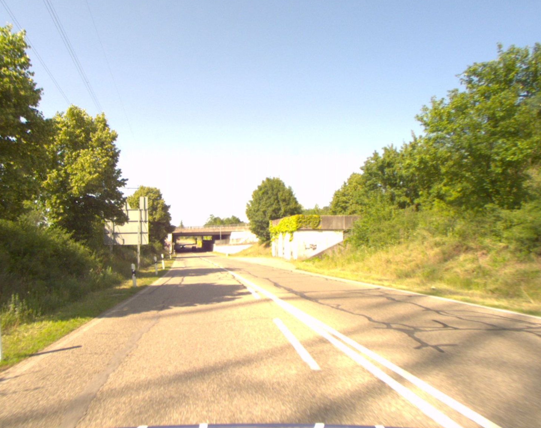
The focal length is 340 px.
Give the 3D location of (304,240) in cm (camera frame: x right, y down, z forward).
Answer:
(291, 262, 3452)

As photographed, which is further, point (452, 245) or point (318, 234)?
point (318, 234)

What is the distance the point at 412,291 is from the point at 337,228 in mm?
23530

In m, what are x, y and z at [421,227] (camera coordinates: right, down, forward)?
(7.11, 0.79, 18.66)

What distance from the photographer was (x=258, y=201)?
49.3 m

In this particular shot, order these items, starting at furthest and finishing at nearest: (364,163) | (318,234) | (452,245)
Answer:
(318,234) → (364,163) → (452,245)

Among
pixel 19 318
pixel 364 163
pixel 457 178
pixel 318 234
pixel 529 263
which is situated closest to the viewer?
pixel 19 318

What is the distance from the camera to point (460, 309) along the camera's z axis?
8839mm

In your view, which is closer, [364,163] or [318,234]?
[364,163]

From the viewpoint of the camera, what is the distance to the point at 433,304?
950 cm

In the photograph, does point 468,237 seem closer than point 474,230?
No

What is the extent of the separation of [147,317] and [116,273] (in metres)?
11.0

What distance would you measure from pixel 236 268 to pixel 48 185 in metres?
13.8

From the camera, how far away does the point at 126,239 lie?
24057mm

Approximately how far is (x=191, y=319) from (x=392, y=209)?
61.9ft

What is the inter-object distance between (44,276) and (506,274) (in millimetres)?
14982

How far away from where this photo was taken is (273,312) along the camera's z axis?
8.44m

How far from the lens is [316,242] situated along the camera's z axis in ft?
114

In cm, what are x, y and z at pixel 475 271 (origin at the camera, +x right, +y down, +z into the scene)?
(678, 206, 1320)

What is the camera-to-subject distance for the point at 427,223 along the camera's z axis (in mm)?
20485

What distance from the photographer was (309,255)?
113 feet

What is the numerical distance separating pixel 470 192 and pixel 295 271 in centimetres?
928

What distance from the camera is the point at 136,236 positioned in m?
24.2
